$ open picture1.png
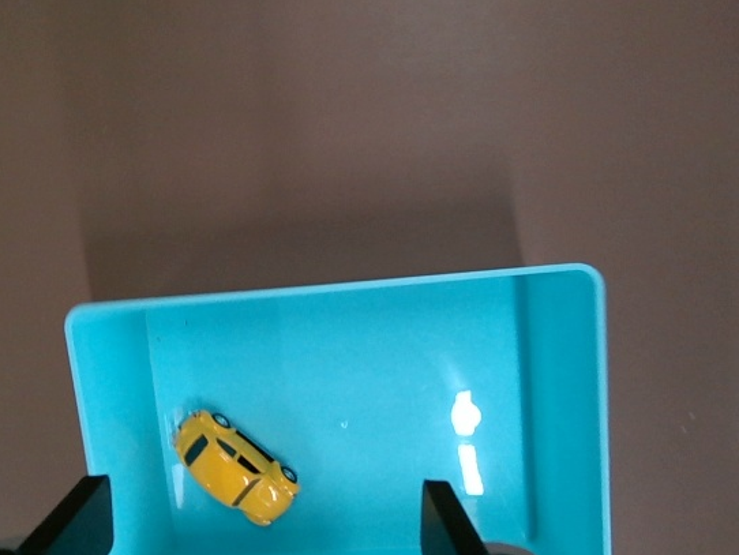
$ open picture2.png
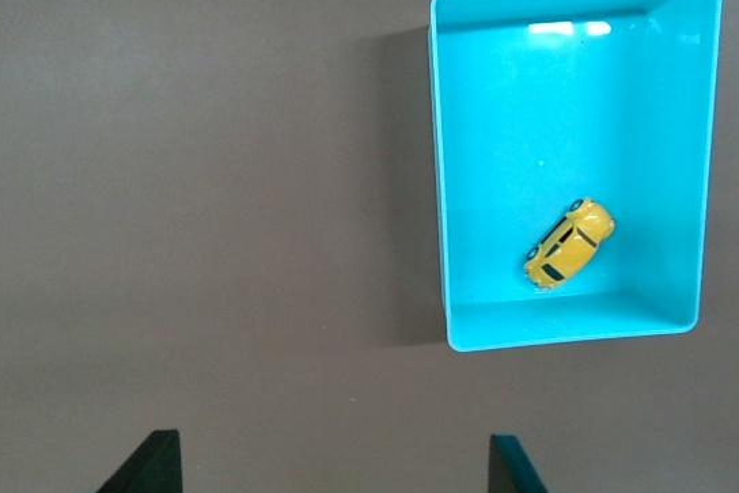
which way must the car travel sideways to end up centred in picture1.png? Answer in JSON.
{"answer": "right"}
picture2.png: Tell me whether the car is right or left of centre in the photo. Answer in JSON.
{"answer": "right"}
